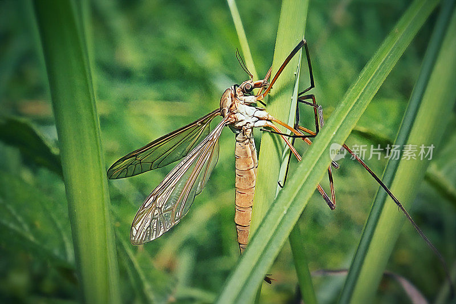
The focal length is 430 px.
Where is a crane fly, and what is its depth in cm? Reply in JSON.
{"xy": [207, 155], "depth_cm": 6.8}
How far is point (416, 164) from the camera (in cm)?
4.9
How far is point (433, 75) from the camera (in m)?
0.048
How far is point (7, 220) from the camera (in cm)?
7.4
